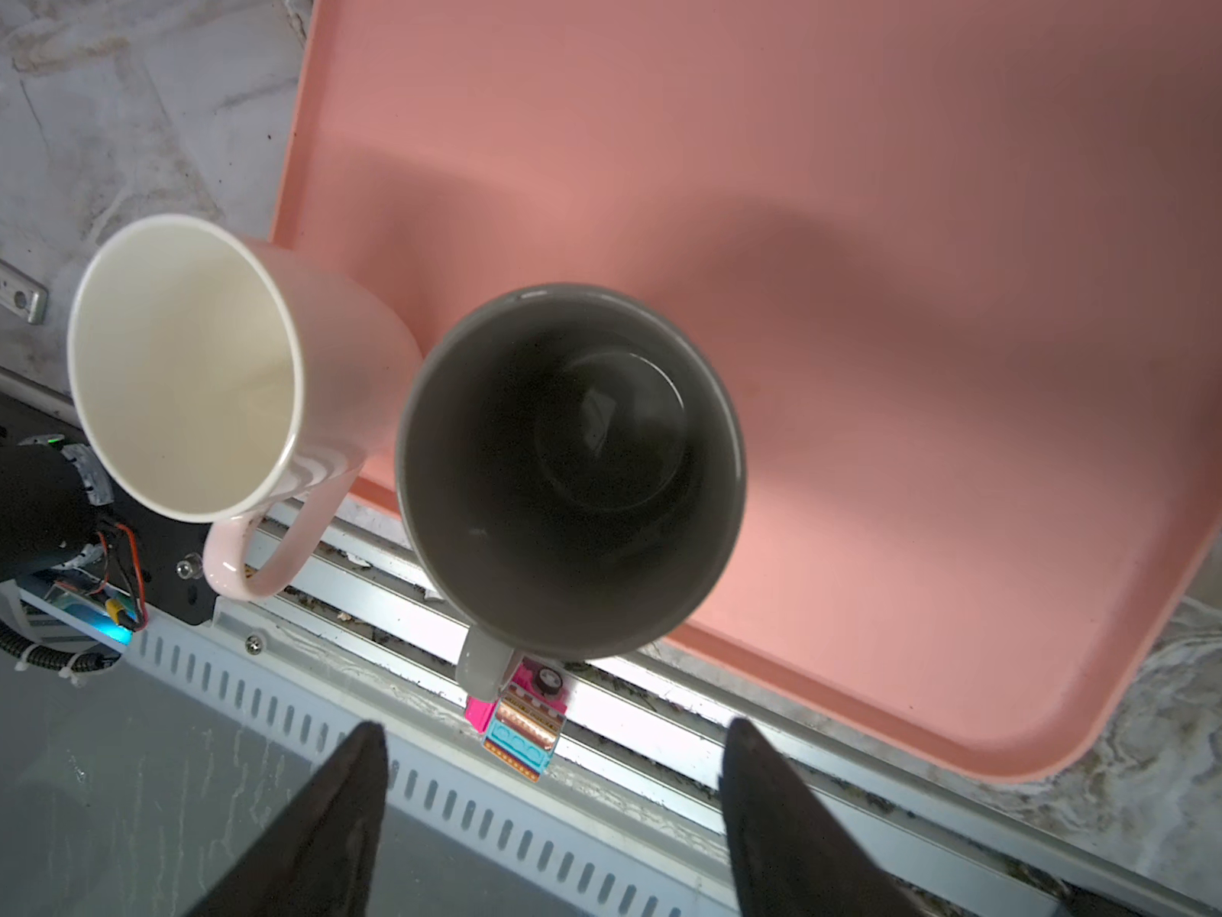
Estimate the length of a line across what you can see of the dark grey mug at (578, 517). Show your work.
True size ≈ 7.9 cm
Opposite edges: (539, 287), (603, 657)
Size in the image = √((603 − 539)² + (657 − 287)²) = 375 px
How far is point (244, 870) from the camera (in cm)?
6.2
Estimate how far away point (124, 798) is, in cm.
32.2
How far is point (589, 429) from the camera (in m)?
0.224
